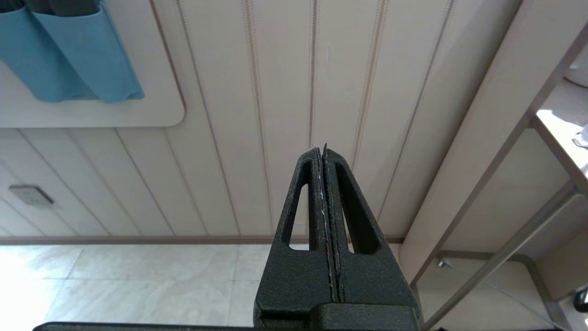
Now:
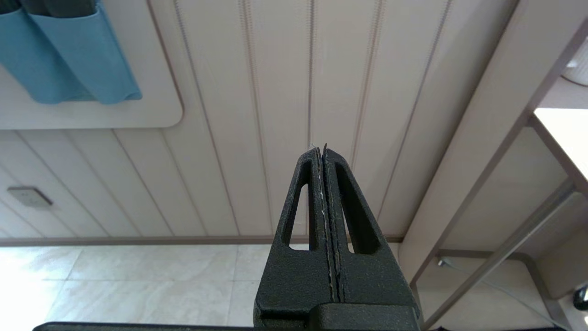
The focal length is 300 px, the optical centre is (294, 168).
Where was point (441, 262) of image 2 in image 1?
[441, 263]
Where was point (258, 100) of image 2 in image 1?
[260, 100]
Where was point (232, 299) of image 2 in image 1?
[232, 298]
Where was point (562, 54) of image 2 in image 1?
[565, 56]
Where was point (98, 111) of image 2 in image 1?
[100, 110]
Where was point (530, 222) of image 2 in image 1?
[532, 223]
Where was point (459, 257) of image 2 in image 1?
[460, 258]
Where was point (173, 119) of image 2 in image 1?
[175, 118]
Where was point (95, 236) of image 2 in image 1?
[96, 235]
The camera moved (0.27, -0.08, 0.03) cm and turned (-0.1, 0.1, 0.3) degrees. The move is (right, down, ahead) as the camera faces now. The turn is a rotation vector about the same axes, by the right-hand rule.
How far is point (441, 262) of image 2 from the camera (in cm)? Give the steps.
Match in image 1: (441, 263)
Lens distortion: small
With the camera's turn undone = (441, 263) rotated by (0.1, -0.1, -0.3) degrees = (441, 262)
Parallax in x = 441 - 441 = 0 px, too small to triangulate
Depth ~ 109.1 cm
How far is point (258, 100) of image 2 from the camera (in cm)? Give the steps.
Match in image 1: (260, 100)
Lens distortion: small
With the camera's turn undone = (260, 100) rotated by (0.1, -0.1, -0.3) degrees = (259, 100)
Parallax in x = 259 - 258 = 1 px, too small to triangulate
Depth ~ 69.3 cm
